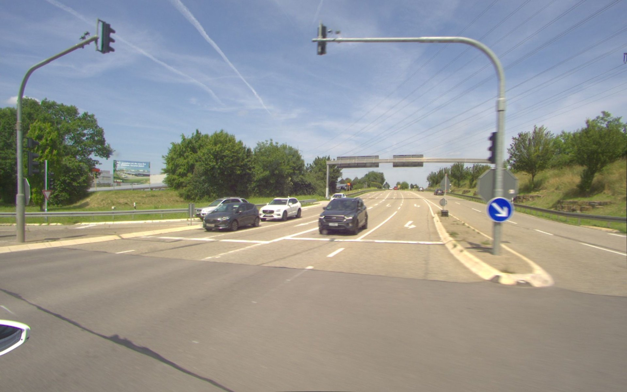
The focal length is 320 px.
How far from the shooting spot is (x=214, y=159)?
40787 millimetres

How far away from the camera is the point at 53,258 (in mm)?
8894

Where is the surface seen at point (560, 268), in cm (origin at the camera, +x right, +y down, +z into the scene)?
(582, 150, 756)

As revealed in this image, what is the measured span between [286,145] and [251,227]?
135ft

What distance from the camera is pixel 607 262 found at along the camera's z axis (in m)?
8.43

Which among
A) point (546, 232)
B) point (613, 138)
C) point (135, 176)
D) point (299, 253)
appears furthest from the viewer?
point (135, 176)

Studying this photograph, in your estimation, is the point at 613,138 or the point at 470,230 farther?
the point at 613,138

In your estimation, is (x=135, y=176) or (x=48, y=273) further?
(x=135, y=176)

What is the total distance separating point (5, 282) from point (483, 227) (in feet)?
64.4

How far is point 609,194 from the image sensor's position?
26717 mm

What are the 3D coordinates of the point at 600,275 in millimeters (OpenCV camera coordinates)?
(6188, 1517, 6918)

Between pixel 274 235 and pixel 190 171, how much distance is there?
1206 inches

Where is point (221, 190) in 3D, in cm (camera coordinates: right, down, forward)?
(-1224, -148, 4239)

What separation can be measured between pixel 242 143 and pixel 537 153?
39185 mm

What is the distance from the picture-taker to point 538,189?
133ft

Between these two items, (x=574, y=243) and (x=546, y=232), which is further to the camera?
(x=546, y=232)

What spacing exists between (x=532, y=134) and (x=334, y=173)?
35458 mm

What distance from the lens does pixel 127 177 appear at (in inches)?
1770

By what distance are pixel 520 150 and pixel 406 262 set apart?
132 ft

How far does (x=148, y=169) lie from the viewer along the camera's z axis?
4588 cm

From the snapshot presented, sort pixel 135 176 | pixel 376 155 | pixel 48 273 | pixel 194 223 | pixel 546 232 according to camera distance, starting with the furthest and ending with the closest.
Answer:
pixel 376 155 > pixel 135 176 > pixel 194 223 > pixel 546 232 > pixel 48 273

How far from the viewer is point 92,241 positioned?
41.1ft

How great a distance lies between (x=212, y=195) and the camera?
41.2 meters
